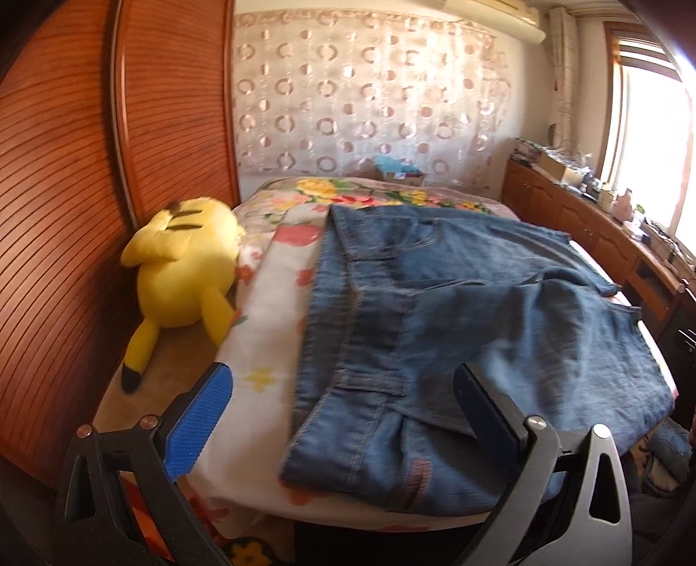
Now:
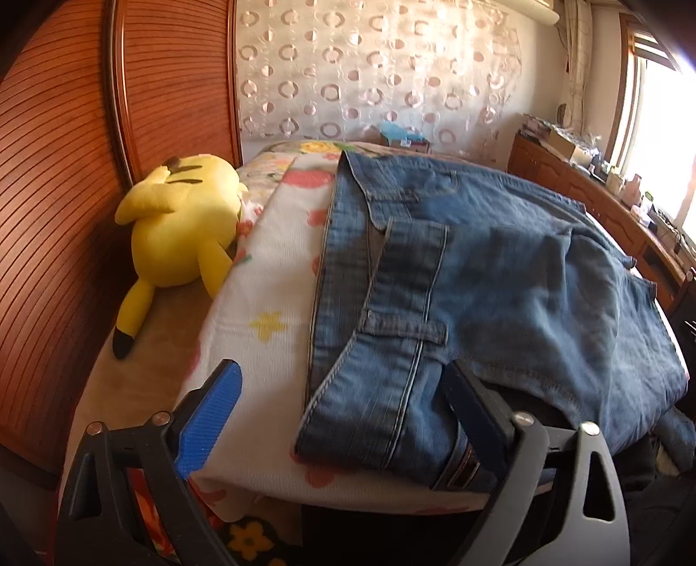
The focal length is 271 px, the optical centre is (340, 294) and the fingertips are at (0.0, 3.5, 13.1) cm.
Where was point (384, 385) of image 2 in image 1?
[349, 430]
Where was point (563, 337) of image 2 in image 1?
[518, 384]
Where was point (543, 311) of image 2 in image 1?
[500, 362]
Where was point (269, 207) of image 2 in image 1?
[262, 265]
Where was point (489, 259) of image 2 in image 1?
[452, 318]
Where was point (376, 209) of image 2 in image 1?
[356, 269]
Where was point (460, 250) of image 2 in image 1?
[424, 313]
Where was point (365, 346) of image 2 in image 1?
[336, 398]
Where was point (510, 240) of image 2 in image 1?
[473, 299]
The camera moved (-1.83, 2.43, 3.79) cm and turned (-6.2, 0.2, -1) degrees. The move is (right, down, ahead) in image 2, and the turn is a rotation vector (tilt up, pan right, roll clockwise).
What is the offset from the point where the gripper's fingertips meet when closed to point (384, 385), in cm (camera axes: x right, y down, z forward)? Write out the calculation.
Match in image 1: (349, 430)
Lens distortion: small
Corrected for the turn = (349, 430) rotated by (6.2, -0.2, 1) degrees = (346, 395)
Parallax in x = 346 - 384 = -38 px
Pixels from centre = 346 - 340 = 6 px
Depth = (focal length * move right - pixels from centre * move ahead) / parallax = (271 * (-1.83) - 6 * 3.79) / (-38) = (-495.93 - 22.74) / (-38) = -518.67 / (-38) = 13.6 cm
Right of the camera: about 2.4 cm
Down from the camera: about 4.8 cm
Offset = (right, down, depth) - fingertips = (2.4, 4.8, 13.6) - (0.0, 3.5, 13.1) = (2.4, 1.3, 0.5) cm
Is that point where the fingertips would close? maybe
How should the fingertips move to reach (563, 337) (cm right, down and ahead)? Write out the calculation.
Match in image 1: (518, 384)
Lens distortion: too large to triangulate
Estimated depth: about 14.0 cm
Right of the camera: about 15.7 cm
Down from the camera: about 3.0 cm
Offset = (right, down, depth) - fingertips = (15.7, 3.0, 14.0) - (0.0, 3.5, 13.1) = (15.7, -0.5, 0.9) cm
Is that point where the fingertips would close? no
